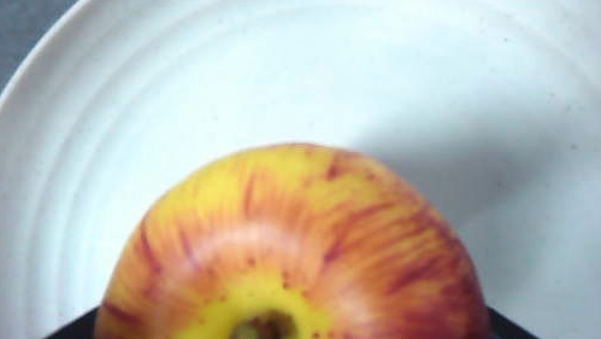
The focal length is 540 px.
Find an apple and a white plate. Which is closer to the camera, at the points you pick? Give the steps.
Apple: at (290, 293), depth ~ 8.5 cm
White plate: at (419, 36), depth ~ 15.5 cm
Depths: 8.5 < 15.5
Answer: apple
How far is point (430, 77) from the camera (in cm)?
15.4
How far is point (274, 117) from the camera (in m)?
0.16
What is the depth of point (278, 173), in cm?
9.1
